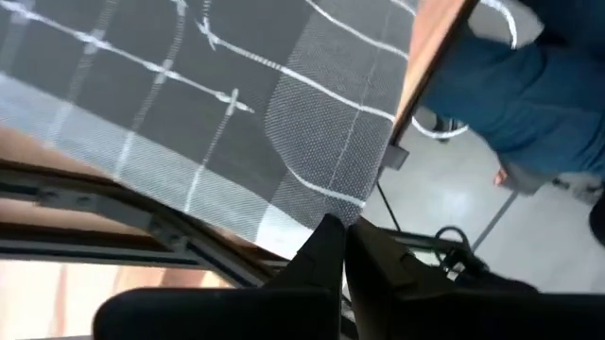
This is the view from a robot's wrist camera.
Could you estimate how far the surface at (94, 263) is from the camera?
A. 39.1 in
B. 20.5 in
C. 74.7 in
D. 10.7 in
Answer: D. 10.7 in
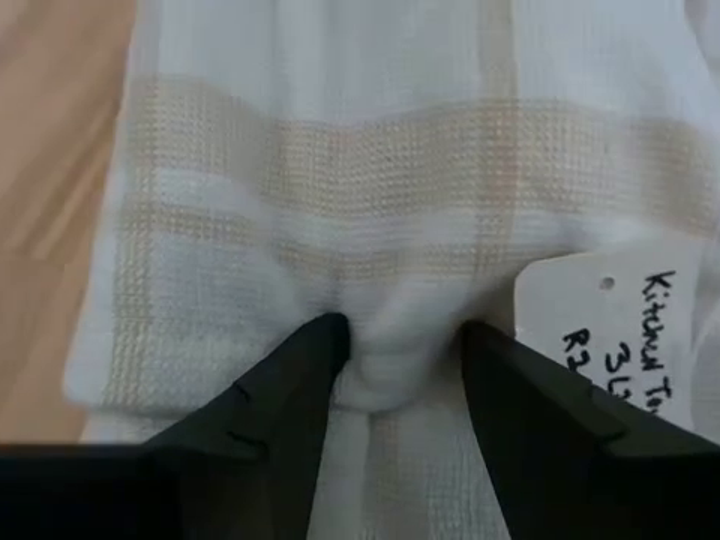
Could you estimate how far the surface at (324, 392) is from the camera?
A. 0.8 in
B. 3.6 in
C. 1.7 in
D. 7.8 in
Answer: B. 3.6 in
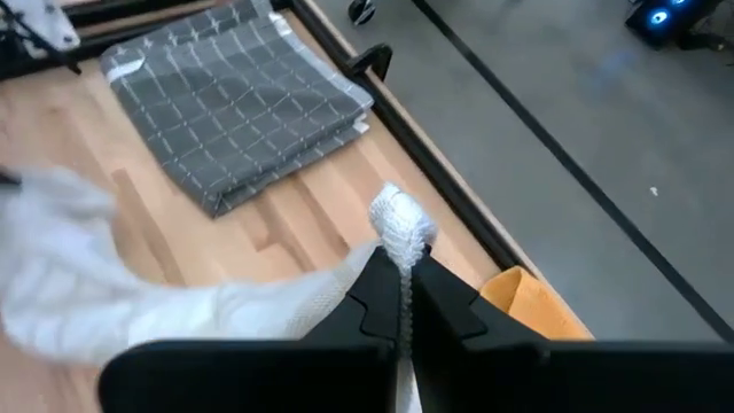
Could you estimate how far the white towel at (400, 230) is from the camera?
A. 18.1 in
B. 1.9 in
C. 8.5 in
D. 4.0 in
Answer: D. 4.0 in
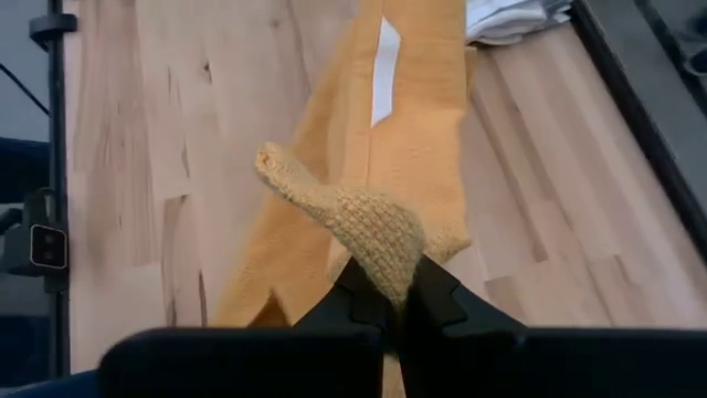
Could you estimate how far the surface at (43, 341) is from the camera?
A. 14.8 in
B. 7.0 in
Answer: A. 14.8 in
